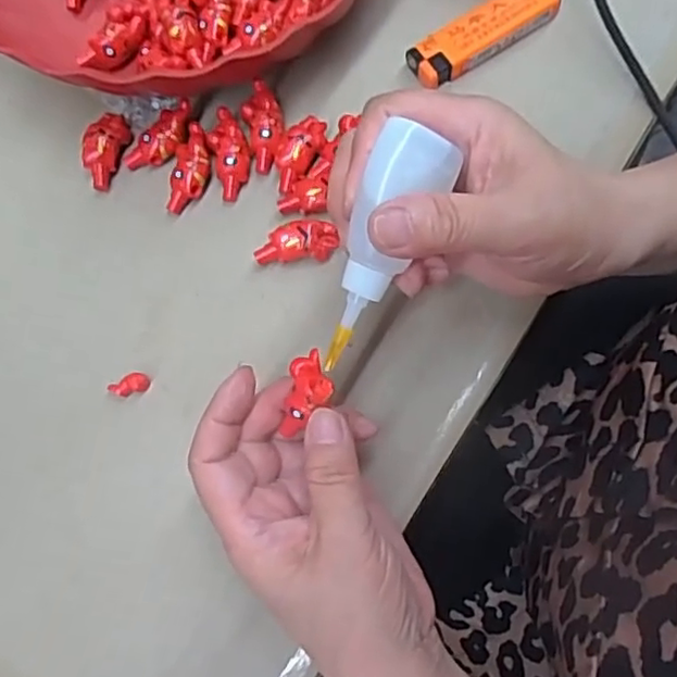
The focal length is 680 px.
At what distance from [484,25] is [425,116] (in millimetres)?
131

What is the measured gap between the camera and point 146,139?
346mm

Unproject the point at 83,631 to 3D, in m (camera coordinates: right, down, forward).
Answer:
(-0.108, 0.127, 0.286)

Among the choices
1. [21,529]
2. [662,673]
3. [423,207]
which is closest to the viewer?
[662,673]

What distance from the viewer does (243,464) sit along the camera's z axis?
264 millimetres

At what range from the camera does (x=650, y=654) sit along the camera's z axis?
191 millimetres

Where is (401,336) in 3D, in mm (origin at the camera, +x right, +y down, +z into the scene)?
(31, 1, 318)

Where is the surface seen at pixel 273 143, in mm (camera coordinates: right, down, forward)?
(-30, -92, 340)

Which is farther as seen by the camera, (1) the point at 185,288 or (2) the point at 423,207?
(1) the point at 185,288

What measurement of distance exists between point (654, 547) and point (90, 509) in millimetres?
231

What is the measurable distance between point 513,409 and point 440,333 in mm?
125

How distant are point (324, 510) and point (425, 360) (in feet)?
0.341

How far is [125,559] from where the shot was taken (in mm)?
291

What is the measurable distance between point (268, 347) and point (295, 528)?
9.8cm

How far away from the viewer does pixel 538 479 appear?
0.331 metres

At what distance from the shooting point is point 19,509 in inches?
12.11

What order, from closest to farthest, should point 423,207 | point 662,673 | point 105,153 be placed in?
point 662,673 < point 423,207 < point 105,153

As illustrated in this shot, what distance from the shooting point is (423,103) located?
0.249 metres

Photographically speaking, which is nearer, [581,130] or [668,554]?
[668,554]

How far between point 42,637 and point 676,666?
0.250 metres

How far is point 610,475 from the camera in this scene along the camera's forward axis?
0.238m

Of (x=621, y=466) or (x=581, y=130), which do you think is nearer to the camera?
(x=621, y=466)

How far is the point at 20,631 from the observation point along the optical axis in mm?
290
